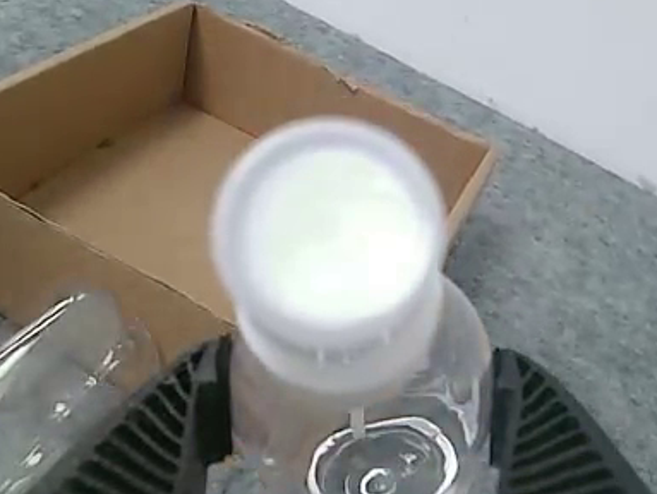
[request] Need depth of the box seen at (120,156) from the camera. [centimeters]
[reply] 33.0
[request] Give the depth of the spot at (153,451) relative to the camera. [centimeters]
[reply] 10.3
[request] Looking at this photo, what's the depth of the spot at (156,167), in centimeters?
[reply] 33.2
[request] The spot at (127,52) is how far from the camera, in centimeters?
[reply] 31.5
